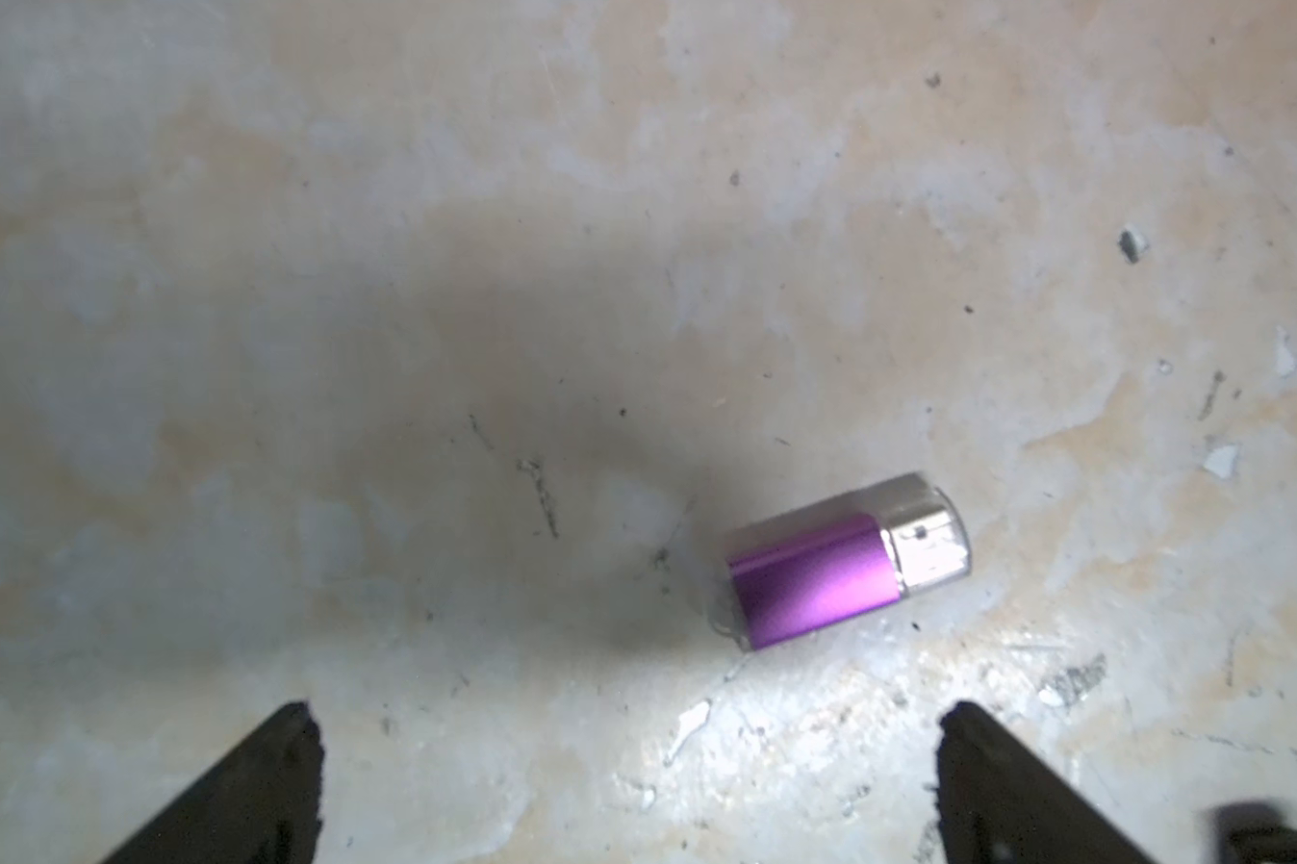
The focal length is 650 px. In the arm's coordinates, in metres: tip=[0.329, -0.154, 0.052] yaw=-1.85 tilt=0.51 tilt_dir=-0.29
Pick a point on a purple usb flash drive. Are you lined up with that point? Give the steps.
Purple usb flash drive: pixel (885, 550)
Where the gripper would land: (651, 632)
Offset right in the picture ~ 0.046 m
Offset up in the picture ~ 0.017 m
Picture right, in the arm's axes = (cos(yaw), sin(yaw)) = (cos(-1.85), sin(-1.85)) = (-0.276, -0.961)
Picture up, in the arm's axes = (-sin(yaw), cos(yaw)) = (0.961, -0.276)
Move = offset right * picture right + offset up * picture up = 0.046 * (-0.276, -0.961) + 0.017 * (0.961, -0.276) = (0.004, -0.049) m
New position = tip + move = (0.329, -0.154) + (0.004, -0.049) = (0.333, -0.203) m
Length of the move = sqrt(0.004**2 + (-0.049)**2) = 0.049 m
Lined up (within 0.02 m)? 0.049 >= 0.02, so no
